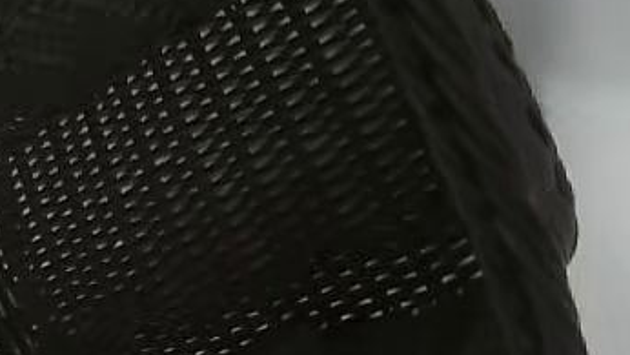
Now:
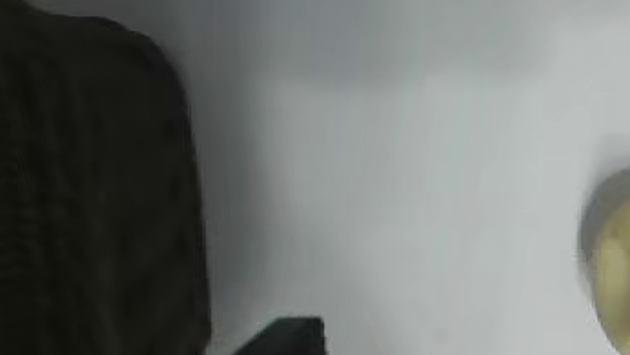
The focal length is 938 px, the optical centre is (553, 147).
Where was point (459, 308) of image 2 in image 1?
out of view
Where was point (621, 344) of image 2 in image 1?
out of view
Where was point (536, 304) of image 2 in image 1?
out of view
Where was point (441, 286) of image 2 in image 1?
out of view
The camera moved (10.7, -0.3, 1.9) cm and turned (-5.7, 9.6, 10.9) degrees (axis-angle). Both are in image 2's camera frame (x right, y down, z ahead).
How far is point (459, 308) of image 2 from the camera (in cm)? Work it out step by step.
In image 1: out of view, so can't triangulate
Estimated depth: about 31.7 cm
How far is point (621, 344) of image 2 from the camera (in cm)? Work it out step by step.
In image 1: out of view, so can't triangulate
Estimated depth: about 27.6 cm
